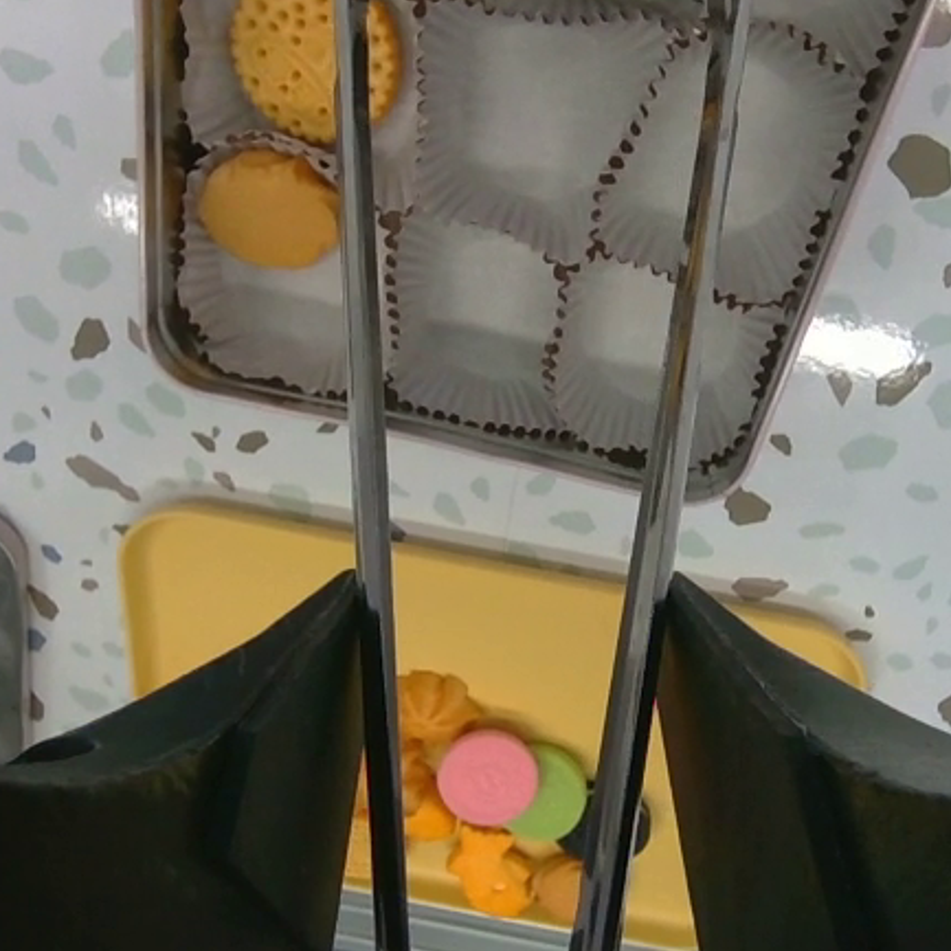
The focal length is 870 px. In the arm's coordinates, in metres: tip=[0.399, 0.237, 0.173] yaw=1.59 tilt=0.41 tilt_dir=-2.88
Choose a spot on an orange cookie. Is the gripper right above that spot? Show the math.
Orange cookie: pixel (438, 708)
Going straight down, the gripper lands at: (559, 352)
Error right in the picture: about -0.051 m
Error up in the picture: about -0.173 m
Picture right, in the arm's axes = (cos(yaw), sin(yaw)) = (cos(1.59), sin(1.59)) = (-0.019, 1.000)
Picture up, in the arm's axes = (-sin(yaw), cos(yaw)) = (-1.000, -0.019)
Move = error right * picture right + error up * picture up = -0.051 * (-0.019, 1.000) + (-0.173) * (-1.000, -0.019) = (0.174, -0.048) m
New position = tip + move = (0.399, 0.237) + (0.174, -0.048) = (0.573, 0.189) m
Distance to move = sqrt(0.174^2 + (-0.048)^2) = 0.180 m
Lined up (within 0.02 m)? 0.180 >= 0.02, so no
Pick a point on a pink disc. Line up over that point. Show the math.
Pink disc: pixel (486, 778)
Going straight down, the gripper lands at: (559, 352)
Error right in the picture: about -0.029 m
Error up in the picture: about -0.202 m
Picture right, in the arm's axes = (cos(yaw), sin(yaw)) = (cos(1.59), sin(1.59)) = (-0.019, 1.000)
Picture up, in the arm's axes = (-sin(yaw), cos(yaw)) = (-1.000, -0.019)
Move = error right * picture right + error up * picture up = -0.029 * (-0.019, 1.000) + (-0.202) * (-1.000, -0.019) = (0.203, -0.025) m
New position = tip + move = (0.399, 0.237) + (0.203, -0.025) = (0.602, 0.212) m
Distance to move = sqrt(0.203^2 + (-0.025)^2) = 0.205 m
Lined up already (within 0.02 m)? 0.205 >= 0.02, so no
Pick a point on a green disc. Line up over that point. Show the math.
Green disc: pixel (558, 802)
Going straight down, the gripper lands at: (559, 352)
Error right in the picture: about 0.003 m
Error up in the picture: about -0.218 m
Picture right, in the arm's axes = (cos(yaw), sin(yaw)) = (cos(1.59), sin(1.59)) = (-0.019, 1.000)
Picture up, in the arm's axes = (-sin(yaw), cos(yaw)) = (-1.000, -0.019)
Move = error right * picture right + error up * picture up = 0.003 * (-0.019, 1.000) + (-0.218) * (-1.000, -0.019) = (0.218, 0.007) m
New position = tip + move = (0.399, 0.237) + (0.218, 0.007) = (0.617, 0.244) m
Distance to move = sqrt(0.218^2 + 0.007^2) = 0.218 m
Lined up already (within 0.02 m)? 0.218 >= 0.02, so no
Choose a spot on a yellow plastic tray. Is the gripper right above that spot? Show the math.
Yellow plastic tray: pixel (211, 572)
Going straight down, the gripper lands at: (559, 352)
Error right in the picture: about -0.146 m
Error up in the picture: about -0.114 m
Picture right, in the arm's axes = (cos(yaw), sin(yaw)) = (cos(1.59), sin(1.59)) = (-0.019, 1.000)
Picture up, in the arm's axes = (-sin(yaw), cos(yaw)) = (-1.000, -0.019)
Move = error right * picture right + error up * picture up = -0.146 * (-0.019, 1.000) + (-0.114) * (-1.000, -0.019) = (0.117, -0.144) m
New position = tip + move = (0.399, 0.237) + (0.117, -0.144) = (0.516, 0.093) m
Distance to move = sqrt(0.117^2 + (-0.144)^2) = 0.186 m
Lined up (within 0.02 m)? 0.186 >= 0.02, so no
